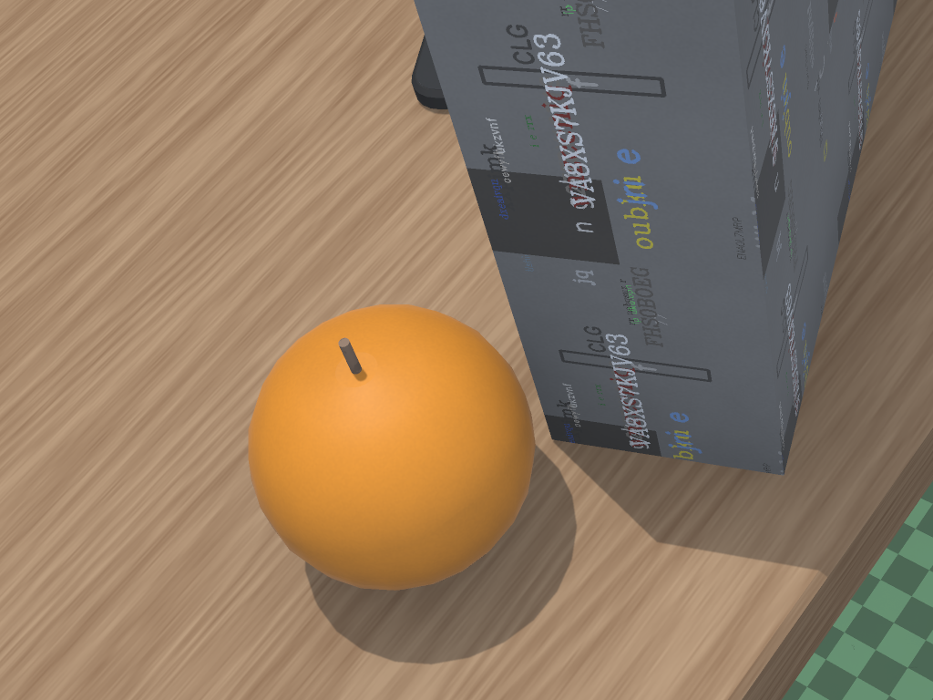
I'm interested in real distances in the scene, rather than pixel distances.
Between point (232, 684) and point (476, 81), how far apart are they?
16.5 centimetres

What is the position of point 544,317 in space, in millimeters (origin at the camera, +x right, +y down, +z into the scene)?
(18, -7, 353)

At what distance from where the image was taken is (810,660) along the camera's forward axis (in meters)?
1.255

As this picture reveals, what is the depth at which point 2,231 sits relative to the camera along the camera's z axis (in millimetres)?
491

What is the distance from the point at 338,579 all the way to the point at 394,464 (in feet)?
0.134

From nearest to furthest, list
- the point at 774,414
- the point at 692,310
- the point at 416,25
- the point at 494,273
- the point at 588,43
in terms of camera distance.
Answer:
the point at 588,43 → the point at 692,310 → the point at 774,414 → the point at 494,273 → the point at 416,25

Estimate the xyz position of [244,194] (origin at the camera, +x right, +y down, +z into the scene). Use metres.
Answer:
(-0.069, -0.048, 0.477)

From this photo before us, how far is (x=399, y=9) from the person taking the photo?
0.514 metres

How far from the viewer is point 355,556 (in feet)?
1.132

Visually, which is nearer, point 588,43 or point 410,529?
point 588,43

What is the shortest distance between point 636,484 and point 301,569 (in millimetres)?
87

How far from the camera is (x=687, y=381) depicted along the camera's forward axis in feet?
1.168

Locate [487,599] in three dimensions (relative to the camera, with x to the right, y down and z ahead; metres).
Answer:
(0.005, 0.060, 0.374)

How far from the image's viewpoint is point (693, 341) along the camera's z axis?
1.123ft

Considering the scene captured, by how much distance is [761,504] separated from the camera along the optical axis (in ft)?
1.225

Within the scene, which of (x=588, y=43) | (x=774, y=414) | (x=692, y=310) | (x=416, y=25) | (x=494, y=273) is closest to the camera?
(x=588, y=43)

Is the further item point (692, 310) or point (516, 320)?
point (516, 320)

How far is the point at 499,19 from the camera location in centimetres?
28.0

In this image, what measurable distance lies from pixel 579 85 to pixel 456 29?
0.98 inches

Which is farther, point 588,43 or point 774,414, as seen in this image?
point 774,414

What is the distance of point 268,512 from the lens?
356mm

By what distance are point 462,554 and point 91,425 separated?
0.449 ft

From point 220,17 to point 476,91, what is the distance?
0.259 metres
